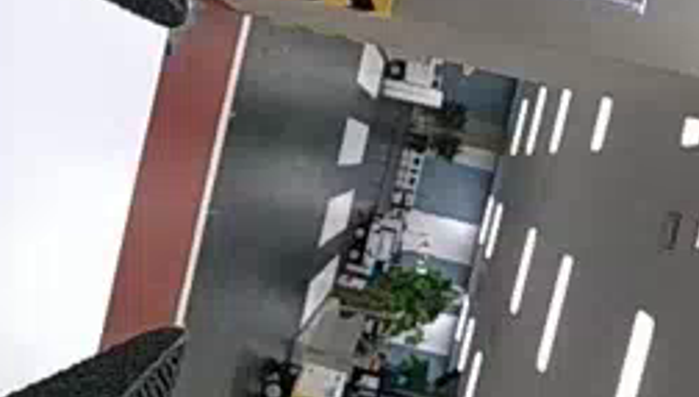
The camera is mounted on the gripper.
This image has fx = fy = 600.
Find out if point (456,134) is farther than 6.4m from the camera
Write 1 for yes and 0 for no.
1

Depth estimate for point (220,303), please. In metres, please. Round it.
About 3.92m.

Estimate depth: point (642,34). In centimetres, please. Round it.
About 188cm.

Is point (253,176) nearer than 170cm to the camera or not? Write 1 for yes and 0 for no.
0

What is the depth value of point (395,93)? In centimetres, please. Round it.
About 923cm.

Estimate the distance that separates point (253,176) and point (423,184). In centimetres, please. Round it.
About 1022cm.

